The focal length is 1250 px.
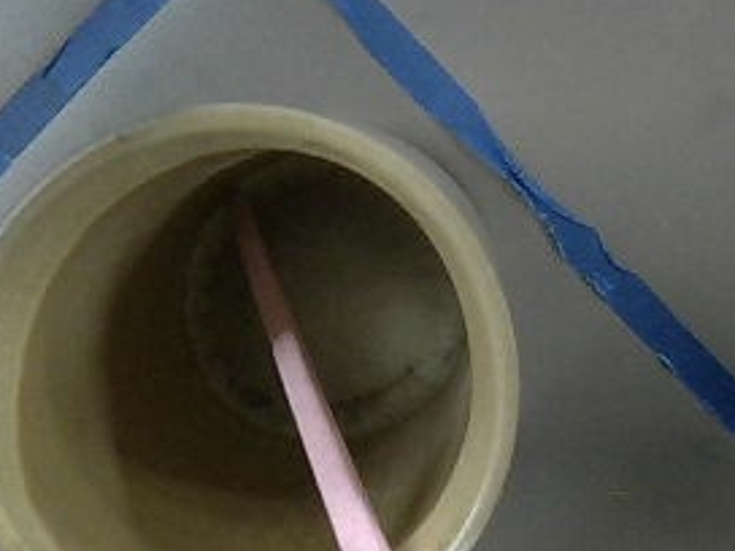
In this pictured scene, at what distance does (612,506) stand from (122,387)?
12.9 centimetres

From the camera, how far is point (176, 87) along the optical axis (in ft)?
0.99

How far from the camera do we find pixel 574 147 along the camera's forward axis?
296 millimetres

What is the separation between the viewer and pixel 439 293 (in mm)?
292

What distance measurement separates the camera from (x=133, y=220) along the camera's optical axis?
0.22 metres

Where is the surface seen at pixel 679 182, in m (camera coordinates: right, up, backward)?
(0.074, 0.022, -0.295)

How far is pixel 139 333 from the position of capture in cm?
25.9

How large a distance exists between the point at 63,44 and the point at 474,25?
0.10 metres

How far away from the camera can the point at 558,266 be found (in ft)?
0.98

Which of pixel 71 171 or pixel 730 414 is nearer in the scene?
pixel 71 171

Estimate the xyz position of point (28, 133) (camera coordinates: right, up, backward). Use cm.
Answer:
(-7.9, 3.3, -30.8)

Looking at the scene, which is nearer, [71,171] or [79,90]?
[71,171]

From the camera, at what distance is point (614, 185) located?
29.6cm

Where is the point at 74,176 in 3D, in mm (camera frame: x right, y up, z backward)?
(-40, 13, -178)

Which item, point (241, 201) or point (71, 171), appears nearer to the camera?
point (71, 171)

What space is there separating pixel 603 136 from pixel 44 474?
159mm

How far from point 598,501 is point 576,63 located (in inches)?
4.17

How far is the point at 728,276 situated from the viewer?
0.30 meters

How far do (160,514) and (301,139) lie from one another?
0.08 m

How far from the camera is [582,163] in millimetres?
296

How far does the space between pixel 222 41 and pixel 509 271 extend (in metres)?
0.09
